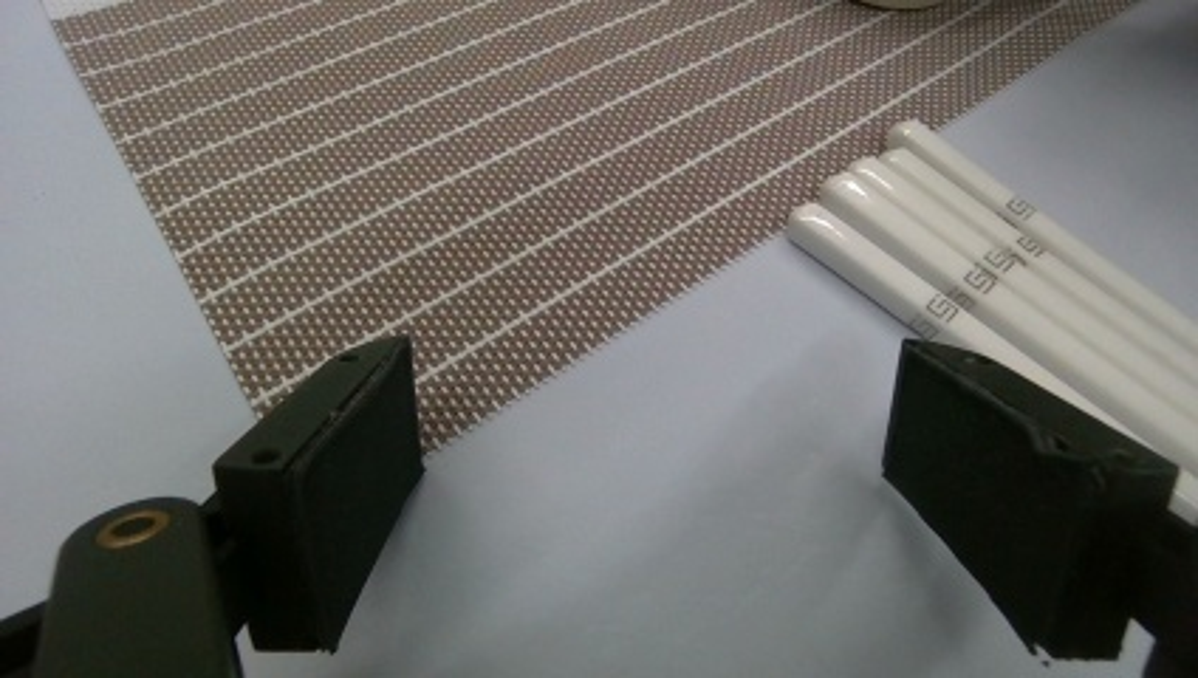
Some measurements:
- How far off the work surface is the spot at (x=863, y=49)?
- about 0.000 meters
